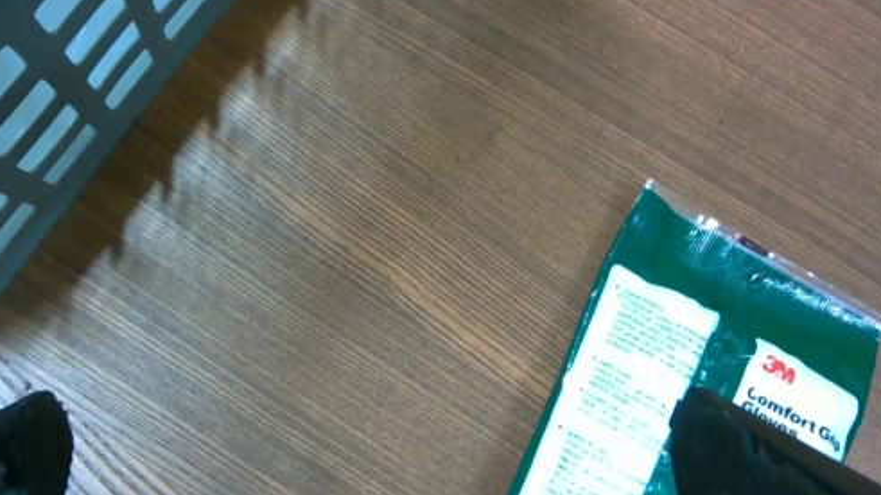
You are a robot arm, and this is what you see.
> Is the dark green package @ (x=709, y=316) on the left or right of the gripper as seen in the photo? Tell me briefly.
Looks like right.
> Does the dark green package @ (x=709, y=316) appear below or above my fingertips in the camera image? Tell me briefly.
In the camera image, the dark green package @ (x=709, y=316) is above the fingertips.
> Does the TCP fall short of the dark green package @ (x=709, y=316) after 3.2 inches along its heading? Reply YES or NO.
YES
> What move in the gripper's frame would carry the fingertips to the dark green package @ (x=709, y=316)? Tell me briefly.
Move 6.1 inches right, 3.4 inches down and 5.9 inches forward.
